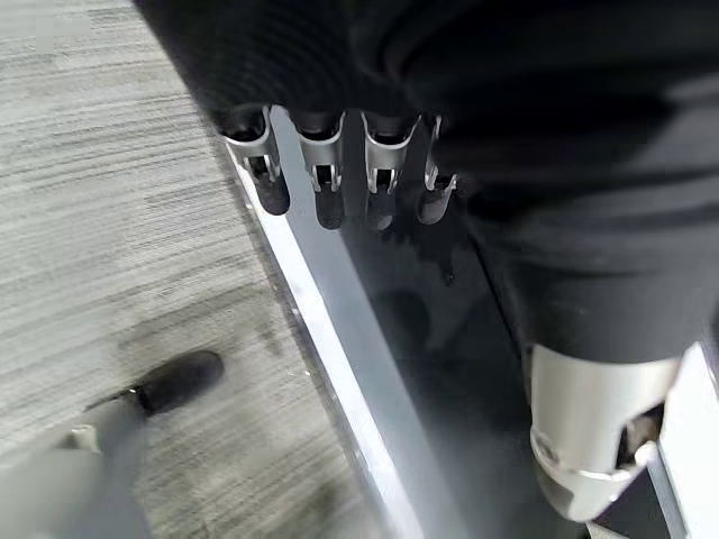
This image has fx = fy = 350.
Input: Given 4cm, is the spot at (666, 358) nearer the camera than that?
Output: no
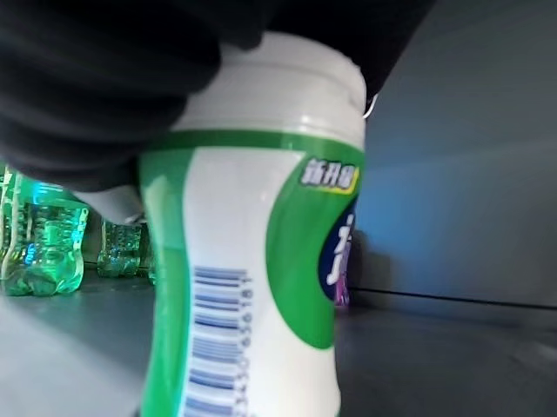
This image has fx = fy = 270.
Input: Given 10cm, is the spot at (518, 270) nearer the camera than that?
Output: no
